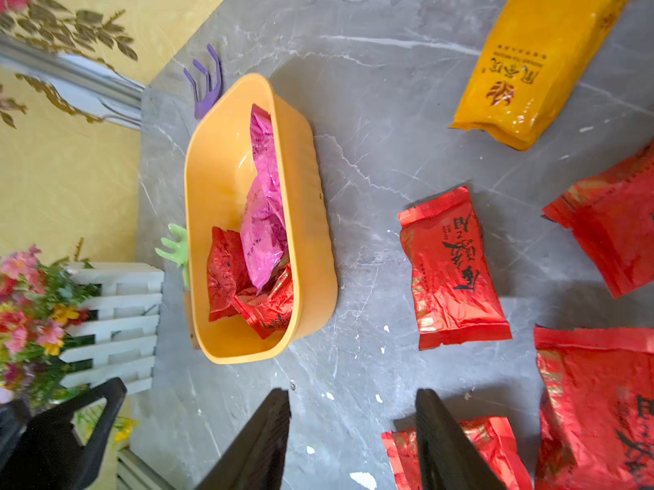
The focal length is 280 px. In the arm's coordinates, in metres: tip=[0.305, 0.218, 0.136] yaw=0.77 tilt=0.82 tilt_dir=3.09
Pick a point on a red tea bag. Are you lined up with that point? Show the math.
Red tea bag: pixel (487, 431)
Spot straight below the gripper: (440, 347)
Gap right in the picture: about 0.023 m
Gap up in the picture: about -0.043 m
Picture right, in the arm's axes = (cos(yaw), sin(yaw)) = (cos(0.77), sin(0.77)) = (0.718, 0.696)
Picture up, in the arm's axes = (-sin(yaw), cos(yaw)) = (-0.696, 0.718)
Move = gap right * picture right + gap up * picture up = 0.023 * (0.718, 0.696) + (-0.043) * (-0.696, 0.718) = (0.046, -0.015) m
Target = tip + move = (0.305, 0.218) + (0.046, -0.015) = (0.351, 0.203) m
Distance to move = sqrt(0.046^2 + (-0.015)^2) = 0.048 m
Lined up (within 0.02 m)? 0.048 >= 0.02, so no
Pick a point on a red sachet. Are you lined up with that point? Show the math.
Red sachet: pixel (460, 315)
Spot straight below the gripper: (440, 347)
Gap right in the picture: about 0.012 m
Gap up in the picture: about 0.019 m
Picture right, in the arm's axes = (cos(yaw), sin(yaw)) = (cos(0.77), sin(0.77)) = (0.718, 0.696)
Picture up, in the arm's axes = (-sin(yaw), cos(yaw)) = (-0.696, 0.718)
Move = gap right * picture right + gap up * picture up = 0.012 * (0.718, 0.696) + 0.019 * (-0.696, 0.718) = (-0.005, 0.022) m
Target = tip + move = (0.305, 0.218) + (-0.005, 0.022) = (0.300, 0.240) m
Distance to move = sqrt((-0.005)^2 + 0.022^2) = 0.023 m
Lined up (within 0.02 m)? 0.023 >= 0.02, so no
